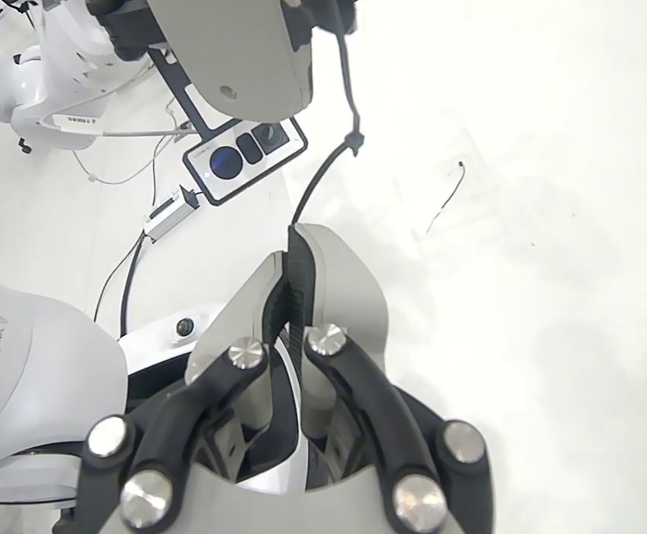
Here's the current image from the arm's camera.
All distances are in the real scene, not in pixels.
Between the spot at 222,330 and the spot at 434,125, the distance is 0.462m.
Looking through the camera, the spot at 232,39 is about 0.088m away.
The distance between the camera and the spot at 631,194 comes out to 0.368m.
